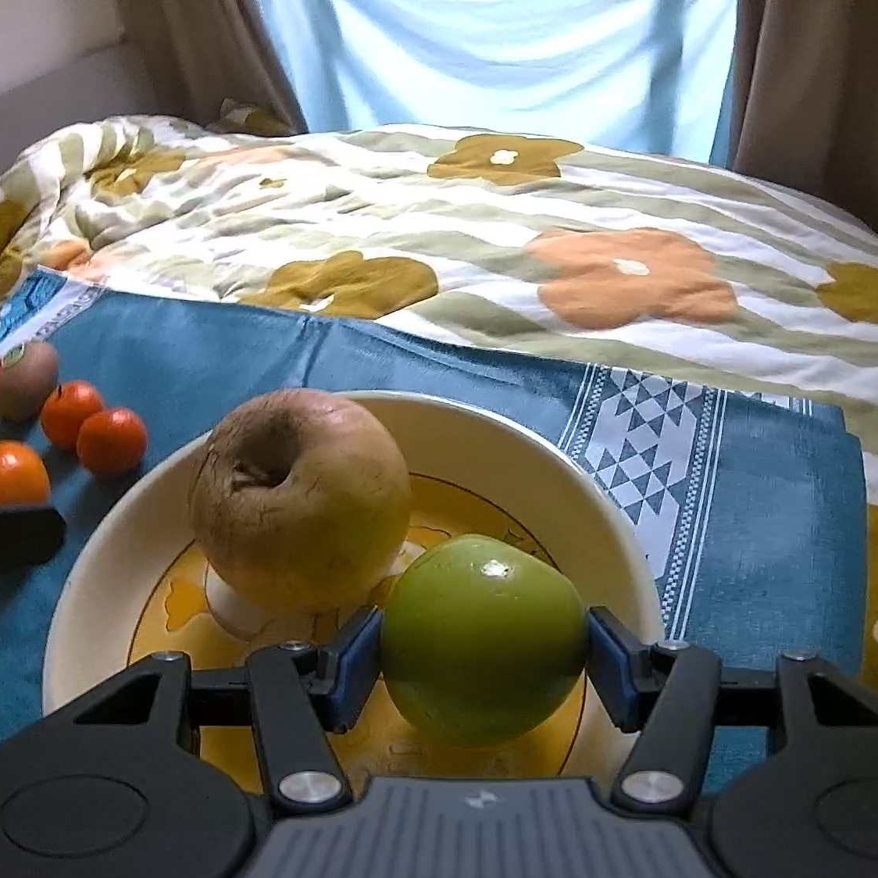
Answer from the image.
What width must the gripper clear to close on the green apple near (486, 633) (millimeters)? 46 millimeters
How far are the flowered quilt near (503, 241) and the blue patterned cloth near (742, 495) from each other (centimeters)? 64.7 centimeters
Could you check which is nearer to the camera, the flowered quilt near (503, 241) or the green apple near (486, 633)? The green apple
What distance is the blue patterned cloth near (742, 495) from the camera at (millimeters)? 227 millimeters
